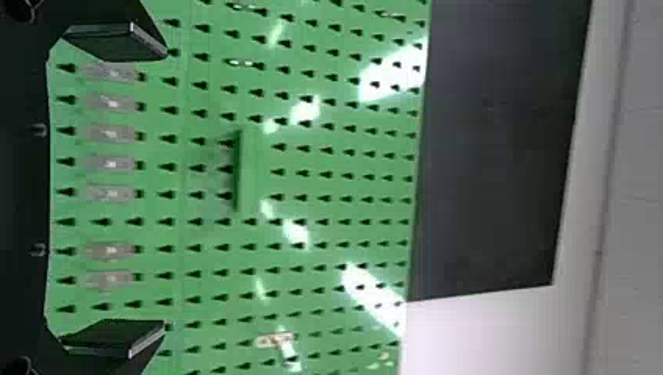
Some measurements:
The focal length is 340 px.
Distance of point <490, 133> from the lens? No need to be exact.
about 93 centimetres
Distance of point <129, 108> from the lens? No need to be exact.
about 57 centimetres
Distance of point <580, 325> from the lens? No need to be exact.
about 120 centimetres
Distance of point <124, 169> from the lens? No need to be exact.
about 57 centimetres
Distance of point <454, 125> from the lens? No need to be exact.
about 89 centimetres
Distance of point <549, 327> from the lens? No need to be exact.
about 114 centimetres
